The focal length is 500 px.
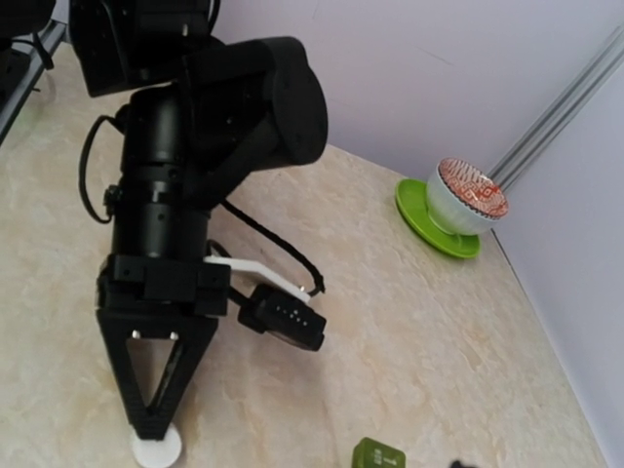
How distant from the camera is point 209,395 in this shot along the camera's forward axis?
340 mm

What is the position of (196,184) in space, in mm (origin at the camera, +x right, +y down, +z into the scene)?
(-62, -28, 275)

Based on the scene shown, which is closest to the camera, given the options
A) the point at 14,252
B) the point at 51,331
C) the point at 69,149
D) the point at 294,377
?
the point at 51,331

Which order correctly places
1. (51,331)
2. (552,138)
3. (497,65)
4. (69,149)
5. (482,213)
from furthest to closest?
(552,138) → (497,65) → (482,213) → (69,149) → (51,331)

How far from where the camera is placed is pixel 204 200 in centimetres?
25.9

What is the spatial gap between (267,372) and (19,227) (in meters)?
0.22

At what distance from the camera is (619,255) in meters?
0.63

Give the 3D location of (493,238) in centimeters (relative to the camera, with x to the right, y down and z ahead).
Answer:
(31.0, 0.7, 79.8)

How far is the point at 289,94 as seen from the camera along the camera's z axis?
243mm

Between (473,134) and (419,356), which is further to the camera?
(473,134)

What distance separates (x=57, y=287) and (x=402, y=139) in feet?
1.96

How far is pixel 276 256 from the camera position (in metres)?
0.48

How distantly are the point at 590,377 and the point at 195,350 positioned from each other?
1.929 ft

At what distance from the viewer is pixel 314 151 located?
0.861ft

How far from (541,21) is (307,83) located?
0.59 m

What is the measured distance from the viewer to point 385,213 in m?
0.66

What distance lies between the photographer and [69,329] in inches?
12.44

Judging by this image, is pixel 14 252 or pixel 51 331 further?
pixel 14 252

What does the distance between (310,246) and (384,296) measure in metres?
0.10

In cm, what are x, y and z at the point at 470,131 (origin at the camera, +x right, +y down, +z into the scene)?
(27.2, -17.2, 79.8)

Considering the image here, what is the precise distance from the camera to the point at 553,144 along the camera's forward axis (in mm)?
789

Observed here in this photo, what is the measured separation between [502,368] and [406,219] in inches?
9.08

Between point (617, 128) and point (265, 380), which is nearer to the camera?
point (265, 380)
